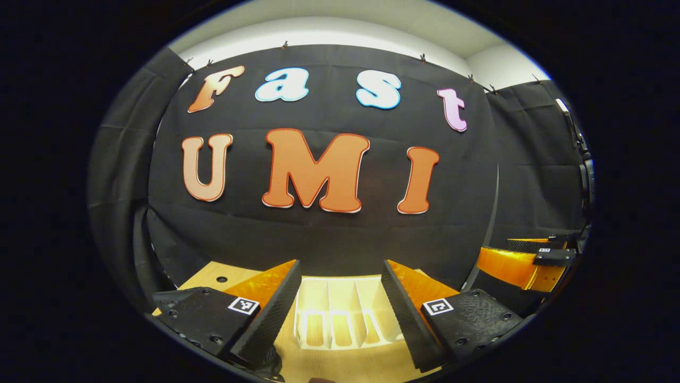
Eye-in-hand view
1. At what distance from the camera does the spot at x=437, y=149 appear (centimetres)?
64.7 cm.
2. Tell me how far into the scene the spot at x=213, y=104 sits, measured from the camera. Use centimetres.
51.6 cm.
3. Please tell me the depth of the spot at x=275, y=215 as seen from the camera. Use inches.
24.6 in.
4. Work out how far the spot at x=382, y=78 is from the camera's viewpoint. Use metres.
0.575 m.
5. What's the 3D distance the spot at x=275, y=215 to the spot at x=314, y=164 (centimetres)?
26.7 cm.
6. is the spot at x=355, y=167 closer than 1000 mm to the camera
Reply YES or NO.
YES.
